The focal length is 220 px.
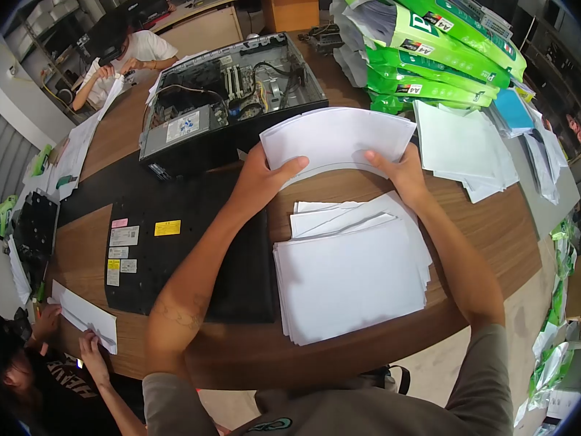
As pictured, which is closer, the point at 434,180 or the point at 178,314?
the point at 178,314

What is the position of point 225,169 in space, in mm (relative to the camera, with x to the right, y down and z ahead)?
(-127, -95, 419)

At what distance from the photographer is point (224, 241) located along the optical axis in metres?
0.293

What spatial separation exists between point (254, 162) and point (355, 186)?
18.7 centimetres

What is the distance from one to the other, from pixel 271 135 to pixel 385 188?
22.9 centimetres

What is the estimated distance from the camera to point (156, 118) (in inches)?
16.65

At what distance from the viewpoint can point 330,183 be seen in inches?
15.11

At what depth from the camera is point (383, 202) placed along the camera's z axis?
36.1 cm

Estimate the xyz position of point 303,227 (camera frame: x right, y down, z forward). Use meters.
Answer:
(0.022, 0.016, 0.361)

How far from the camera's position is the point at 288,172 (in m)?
0.297

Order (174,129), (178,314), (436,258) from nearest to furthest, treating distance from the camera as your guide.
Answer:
(178,314) < (436,258) < (174,129)

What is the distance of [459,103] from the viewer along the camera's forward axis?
0.356 meters

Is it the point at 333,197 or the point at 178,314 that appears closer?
the point at 178,314

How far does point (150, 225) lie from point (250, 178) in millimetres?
233

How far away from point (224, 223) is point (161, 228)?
0.540ft

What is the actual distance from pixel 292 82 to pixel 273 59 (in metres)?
0.160

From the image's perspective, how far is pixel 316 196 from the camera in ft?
1.245

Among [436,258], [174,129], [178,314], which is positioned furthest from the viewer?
[174,129]

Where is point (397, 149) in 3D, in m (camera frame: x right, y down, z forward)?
(0.161, -0.103, 0.299)

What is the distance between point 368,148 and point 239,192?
0.207 metres

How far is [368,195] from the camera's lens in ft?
1.216

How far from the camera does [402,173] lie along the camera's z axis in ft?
0.988
